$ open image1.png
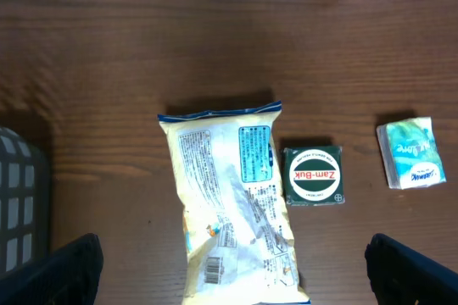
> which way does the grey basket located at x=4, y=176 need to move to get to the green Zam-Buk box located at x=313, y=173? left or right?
Right
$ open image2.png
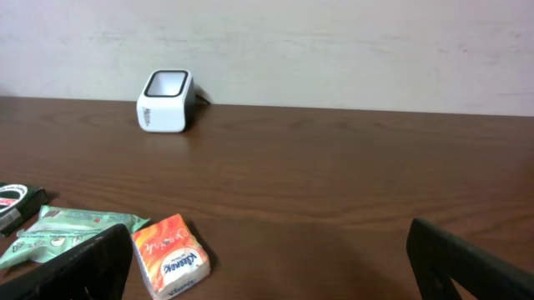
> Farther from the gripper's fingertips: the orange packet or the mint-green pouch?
The mint-green pouch
